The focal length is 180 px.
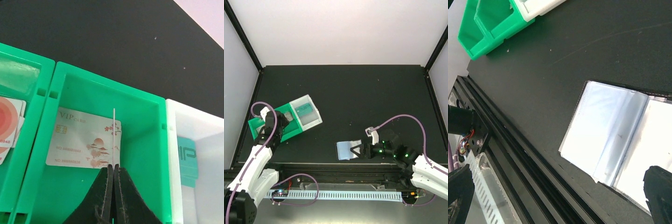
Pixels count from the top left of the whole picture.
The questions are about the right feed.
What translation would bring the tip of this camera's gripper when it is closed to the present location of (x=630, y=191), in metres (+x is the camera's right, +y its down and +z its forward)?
(0.063, 0.038, 0.068)

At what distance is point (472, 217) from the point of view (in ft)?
1.117

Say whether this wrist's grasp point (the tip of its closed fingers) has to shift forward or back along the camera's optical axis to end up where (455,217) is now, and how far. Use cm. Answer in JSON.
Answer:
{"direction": "back", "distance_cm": 1.7}

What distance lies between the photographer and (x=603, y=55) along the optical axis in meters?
0.228

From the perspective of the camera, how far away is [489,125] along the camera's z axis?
1.234 feet

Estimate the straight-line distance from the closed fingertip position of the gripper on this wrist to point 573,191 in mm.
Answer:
131

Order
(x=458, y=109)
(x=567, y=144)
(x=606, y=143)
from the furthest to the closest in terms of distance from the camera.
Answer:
(x=458, y=109), (x=567, y=144), (x=606, y=143)

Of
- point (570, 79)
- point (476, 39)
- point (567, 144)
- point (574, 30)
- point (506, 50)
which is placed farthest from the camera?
point (476, 39)

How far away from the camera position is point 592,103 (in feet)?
0.682

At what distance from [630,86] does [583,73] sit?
69mm

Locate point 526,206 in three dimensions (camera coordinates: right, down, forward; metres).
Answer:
(-0.047, 0.132, 0.253)

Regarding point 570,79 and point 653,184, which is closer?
point 653,184

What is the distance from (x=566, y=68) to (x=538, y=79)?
63 mm

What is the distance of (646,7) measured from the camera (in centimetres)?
20.5

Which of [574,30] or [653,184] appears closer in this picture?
[653,184]

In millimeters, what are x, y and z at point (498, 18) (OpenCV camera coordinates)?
(-142, -215, 413)

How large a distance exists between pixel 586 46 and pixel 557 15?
0.110 meters

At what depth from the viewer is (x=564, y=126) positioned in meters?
0.243

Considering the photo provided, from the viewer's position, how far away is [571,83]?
25.4 cm

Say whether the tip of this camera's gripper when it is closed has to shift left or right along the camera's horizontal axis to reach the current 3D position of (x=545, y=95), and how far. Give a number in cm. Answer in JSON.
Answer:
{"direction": "left", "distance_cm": 2.2}

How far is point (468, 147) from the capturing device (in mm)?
419

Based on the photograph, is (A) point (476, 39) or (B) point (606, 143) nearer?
(B) point (606, 143)

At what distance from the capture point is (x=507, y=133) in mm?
338

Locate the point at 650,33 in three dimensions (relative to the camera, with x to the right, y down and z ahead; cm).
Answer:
(9.5, -8.2, 19.4)

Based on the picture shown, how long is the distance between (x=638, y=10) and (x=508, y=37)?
11.91 inches

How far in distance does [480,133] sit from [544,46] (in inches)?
8.80

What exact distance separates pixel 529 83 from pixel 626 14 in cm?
18.2
